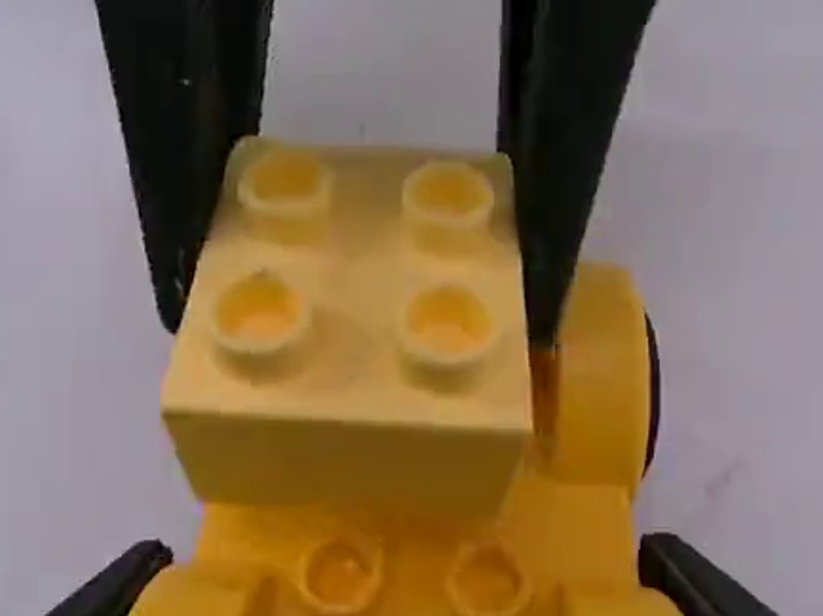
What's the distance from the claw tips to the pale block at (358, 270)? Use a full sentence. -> The separation between the fingertips and the pale block at (358, 270) measures 4.4 centimeters.
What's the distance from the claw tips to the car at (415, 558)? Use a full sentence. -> The separation between the fingertips and the car at (415, 558) measures 1.2 centimeters.
